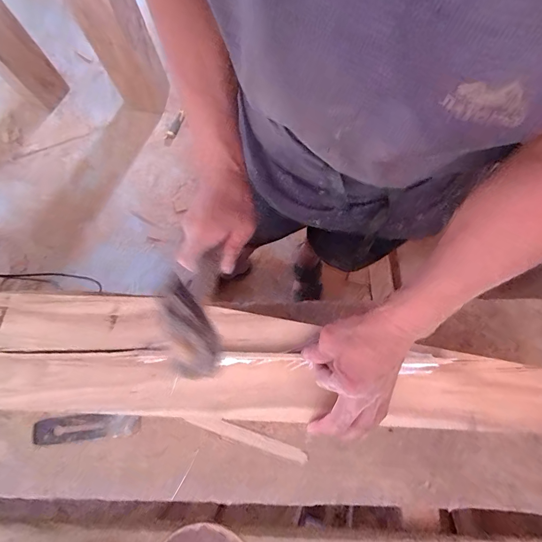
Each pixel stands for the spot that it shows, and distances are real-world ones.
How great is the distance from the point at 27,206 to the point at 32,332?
1.279 m

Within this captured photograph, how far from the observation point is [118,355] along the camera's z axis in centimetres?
44.0

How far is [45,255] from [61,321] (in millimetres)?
1122

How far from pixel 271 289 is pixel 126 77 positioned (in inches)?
39.95

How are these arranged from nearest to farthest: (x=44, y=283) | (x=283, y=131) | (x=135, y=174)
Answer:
(x=283, y=131) → (x=44, y=283) → (x=135, y=174)

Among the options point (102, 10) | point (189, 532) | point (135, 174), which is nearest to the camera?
point (189, 532)

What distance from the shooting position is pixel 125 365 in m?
0.435

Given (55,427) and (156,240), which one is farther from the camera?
(156,240)

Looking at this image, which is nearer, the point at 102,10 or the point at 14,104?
the point at 102,10

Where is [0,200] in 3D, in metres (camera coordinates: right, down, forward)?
(-1.157, -0.303, 1.457)

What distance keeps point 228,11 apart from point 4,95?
6.188ft

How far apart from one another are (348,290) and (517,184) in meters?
1.037

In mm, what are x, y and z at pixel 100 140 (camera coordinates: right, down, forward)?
(-764, -585, 1523)

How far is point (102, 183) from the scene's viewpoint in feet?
4.801

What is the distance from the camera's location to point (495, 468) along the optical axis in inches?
21.25

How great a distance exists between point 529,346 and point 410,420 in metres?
0.317

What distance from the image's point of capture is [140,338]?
446 millimetres

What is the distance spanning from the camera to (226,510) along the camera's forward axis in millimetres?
536

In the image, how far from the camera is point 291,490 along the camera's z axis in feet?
1.770

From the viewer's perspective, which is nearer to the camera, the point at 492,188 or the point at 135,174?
the point at 492,188

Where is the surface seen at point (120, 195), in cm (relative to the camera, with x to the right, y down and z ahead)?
(-63.7, -32.0, 144.5)

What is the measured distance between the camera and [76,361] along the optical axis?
1.433ft

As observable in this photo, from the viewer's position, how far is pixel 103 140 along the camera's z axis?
1.520 m
